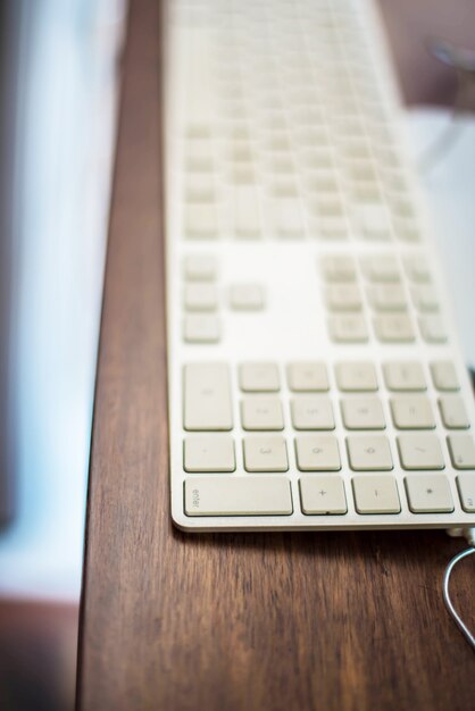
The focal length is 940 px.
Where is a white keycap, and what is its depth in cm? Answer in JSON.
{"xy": [238, 496], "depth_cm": 31.1}
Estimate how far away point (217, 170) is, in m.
0.413
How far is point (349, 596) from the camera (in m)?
0.303
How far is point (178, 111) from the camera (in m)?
0.440
